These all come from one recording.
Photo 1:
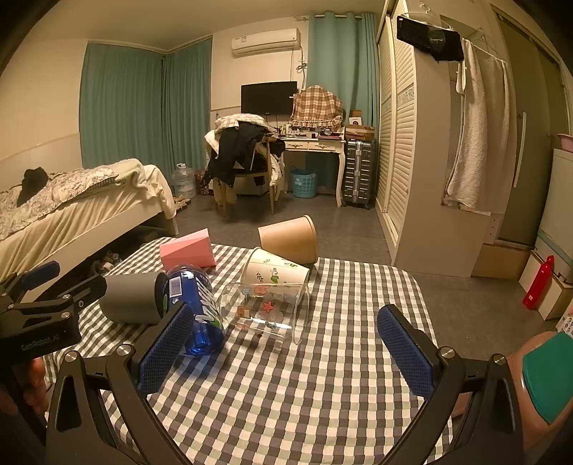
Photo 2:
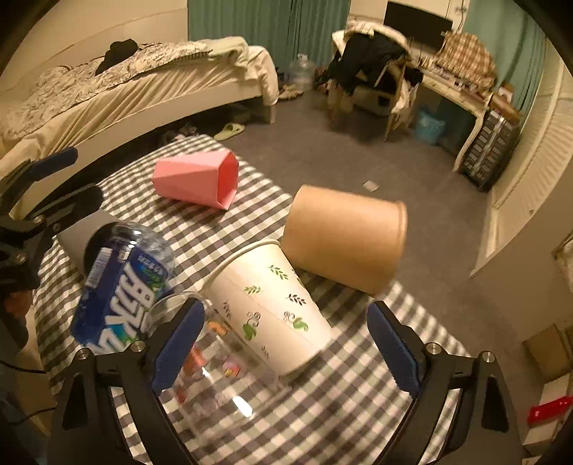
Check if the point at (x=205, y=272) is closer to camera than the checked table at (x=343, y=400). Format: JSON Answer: {"result": false}
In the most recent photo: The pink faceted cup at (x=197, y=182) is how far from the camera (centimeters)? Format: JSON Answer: {"result_cm": 21.2}
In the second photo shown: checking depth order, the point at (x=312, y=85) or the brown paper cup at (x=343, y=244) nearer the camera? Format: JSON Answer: {"result": "brown paper cup at (x=343, y=244)"}
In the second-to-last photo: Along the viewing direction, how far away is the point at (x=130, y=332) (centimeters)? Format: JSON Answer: {"result_cm": 23.1}
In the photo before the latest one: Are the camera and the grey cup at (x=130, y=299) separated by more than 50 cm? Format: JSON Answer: {"result": false}
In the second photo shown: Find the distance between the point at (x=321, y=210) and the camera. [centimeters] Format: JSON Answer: {"result_cm": 16.1}
